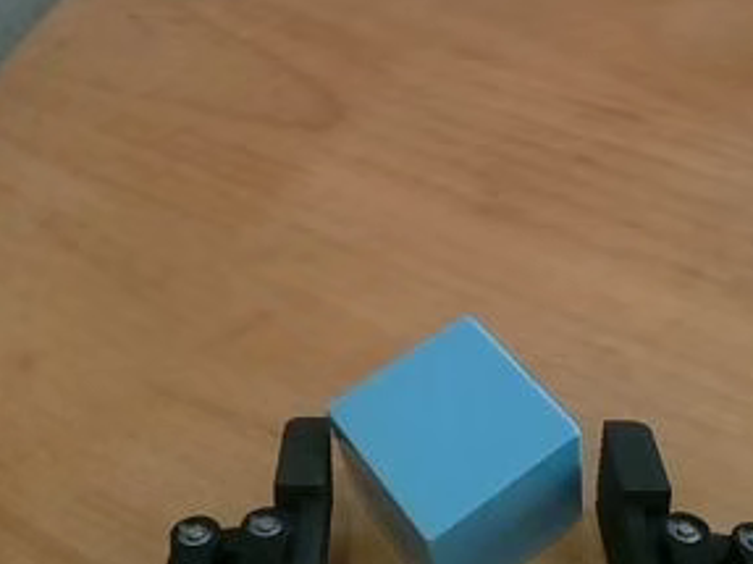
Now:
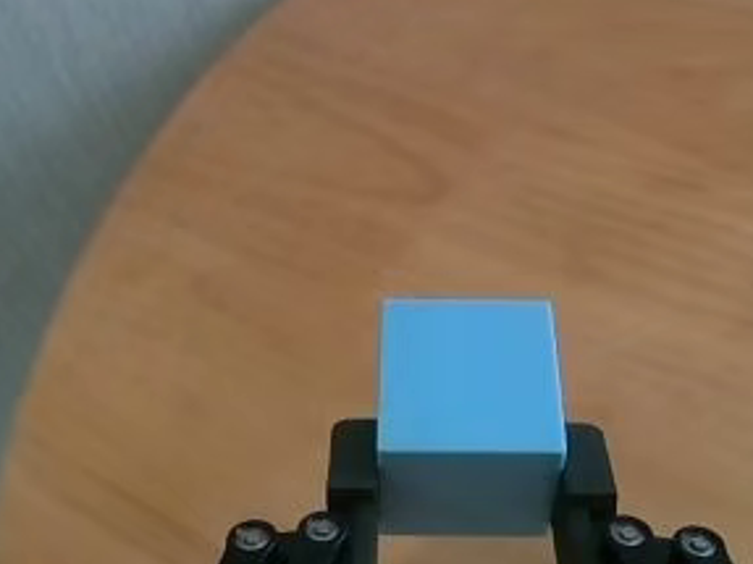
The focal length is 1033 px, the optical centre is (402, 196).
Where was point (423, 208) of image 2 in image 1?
[317, 136]
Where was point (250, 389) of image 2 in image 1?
[100, 344]
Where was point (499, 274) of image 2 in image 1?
[402, 211]
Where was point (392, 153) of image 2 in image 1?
[284, 74]
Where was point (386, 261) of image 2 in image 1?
[271, 195]
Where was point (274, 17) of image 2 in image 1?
out of view
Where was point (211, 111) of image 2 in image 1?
[78, 25]
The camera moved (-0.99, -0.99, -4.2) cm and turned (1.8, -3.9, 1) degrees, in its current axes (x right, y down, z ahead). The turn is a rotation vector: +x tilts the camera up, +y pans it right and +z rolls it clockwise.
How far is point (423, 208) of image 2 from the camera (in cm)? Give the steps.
Match in image 1: (317, 136)
Lens distortion: small
With the camera's turn undone = (317, 136) rotated by (-1.8, 3.9, -1) degrees = (387, 170)
Disparity in y = 170 − 208 = -38 px
Pixels from centre = 170 − 196 = -26 px
Depth = (focal length × move down − pixels from centre × move ahead) ÷ disparity = (1033 × (-0.99) − (-26) × (-4.2)) ÷ (-38) = (-1022.67 − 109.2) ÷ (-38) = -1131.87 ÷ (-38) = 29.8 cm
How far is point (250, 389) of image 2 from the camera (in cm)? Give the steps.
Match in image 1: (100, 344)
Lens distortion: small
With the camera's turn undone = (100, 344) rotated by (-1.8, 3.9, -1) degrees = (176, 379)
Disparity in x = 176 − 250 = -74 px
Pixels from centre = 176 − 402 = -226 px
Depth = (focal length × move right − pixels from centre × move ahead) ÷ disparity = (1033 × (-0.99) − (-226) × (-4.2)) ÷ (-74) = (-1022.67 − 949.2) ÷ (-74) = -1971.87 ÷ (-74) = 26.6 cm
